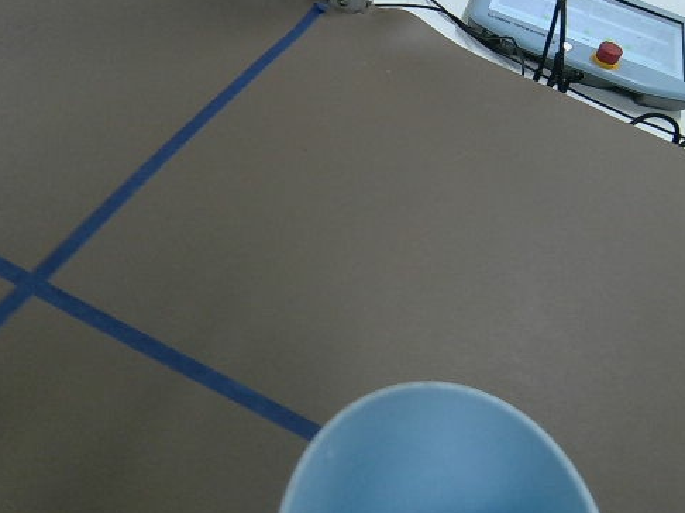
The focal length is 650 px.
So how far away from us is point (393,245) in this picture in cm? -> 42.1
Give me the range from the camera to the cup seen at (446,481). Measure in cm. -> 18.0
